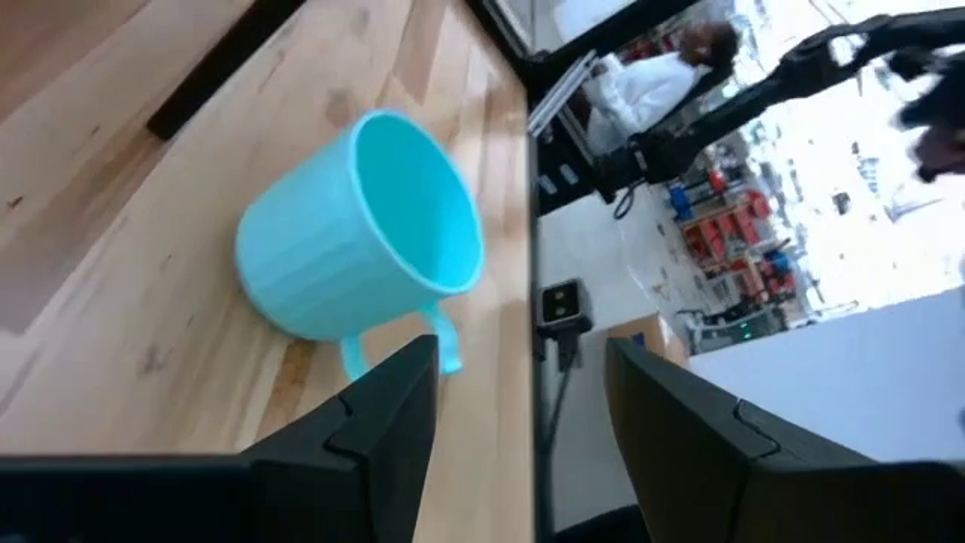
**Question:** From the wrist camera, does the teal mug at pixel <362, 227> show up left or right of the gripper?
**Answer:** Looks like left.

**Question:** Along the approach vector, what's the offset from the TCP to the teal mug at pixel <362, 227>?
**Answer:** Estimated 8.1 cm.

